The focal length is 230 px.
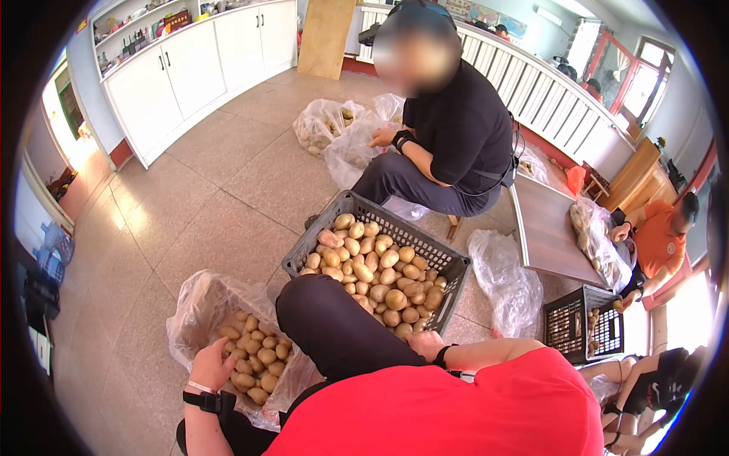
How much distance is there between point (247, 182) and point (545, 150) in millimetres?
2292

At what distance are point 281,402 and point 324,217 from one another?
57.2 centimetres

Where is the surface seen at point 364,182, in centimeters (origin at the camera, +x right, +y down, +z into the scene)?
(-1.8, -15.5, 71.7)

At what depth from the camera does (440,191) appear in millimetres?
723

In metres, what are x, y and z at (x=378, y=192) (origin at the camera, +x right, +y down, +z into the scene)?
(0.027, -0.124, 0.714)

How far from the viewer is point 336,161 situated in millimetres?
1011

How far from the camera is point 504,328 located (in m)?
0.774

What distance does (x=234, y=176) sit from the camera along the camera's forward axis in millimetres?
1098

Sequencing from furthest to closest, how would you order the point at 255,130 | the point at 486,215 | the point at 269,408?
the point at 255,130
the point at 486,215
the point at 269,408

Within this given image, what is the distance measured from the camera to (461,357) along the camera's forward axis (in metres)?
0.430

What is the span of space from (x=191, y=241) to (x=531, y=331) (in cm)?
165.5

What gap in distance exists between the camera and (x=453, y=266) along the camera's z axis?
0.740m

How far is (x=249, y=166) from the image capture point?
113.7 cm

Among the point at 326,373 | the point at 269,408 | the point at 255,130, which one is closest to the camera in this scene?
the point at 326,373

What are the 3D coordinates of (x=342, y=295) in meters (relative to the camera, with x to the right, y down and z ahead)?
(-0.051, 0.117, 0.426)

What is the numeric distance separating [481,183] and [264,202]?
936mm

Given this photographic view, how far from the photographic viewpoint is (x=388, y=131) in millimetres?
740

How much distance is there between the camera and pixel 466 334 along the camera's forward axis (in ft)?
2.682

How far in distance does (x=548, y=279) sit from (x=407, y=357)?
1.033 meters

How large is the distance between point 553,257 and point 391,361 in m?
0.794

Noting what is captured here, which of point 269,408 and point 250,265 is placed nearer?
point 269,408

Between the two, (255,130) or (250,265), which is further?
(255,130)

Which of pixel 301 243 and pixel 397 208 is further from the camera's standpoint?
pixel 397 208
